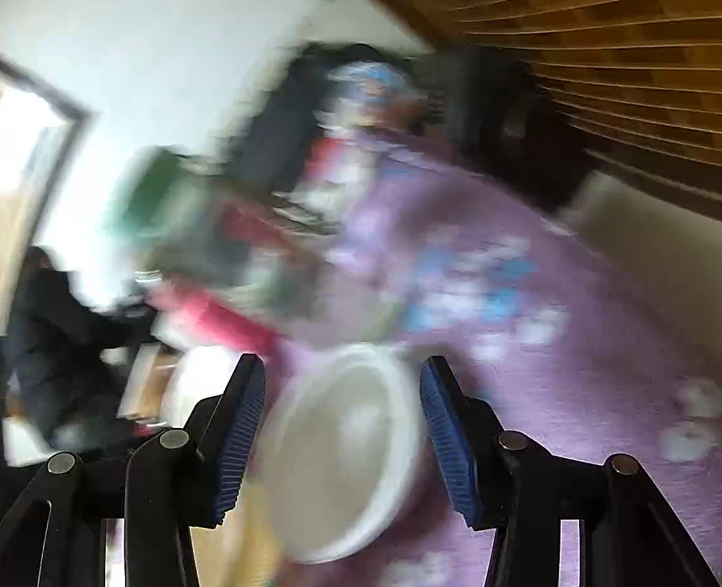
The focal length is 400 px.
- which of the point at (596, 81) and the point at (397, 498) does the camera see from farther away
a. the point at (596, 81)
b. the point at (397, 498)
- a
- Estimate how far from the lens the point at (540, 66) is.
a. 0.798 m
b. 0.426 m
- a
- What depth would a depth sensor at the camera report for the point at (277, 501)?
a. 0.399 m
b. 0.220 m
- b
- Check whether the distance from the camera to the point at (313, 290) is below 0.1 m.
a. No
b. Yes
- a
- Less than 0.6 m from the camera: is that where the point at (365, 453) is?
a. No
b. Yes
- b
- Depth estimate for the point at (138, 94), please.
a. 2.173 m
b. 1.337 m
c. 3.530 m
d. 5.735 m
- b
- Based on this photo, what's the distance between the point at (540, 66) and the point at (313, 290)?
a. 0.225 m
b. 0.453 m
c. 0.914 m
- c
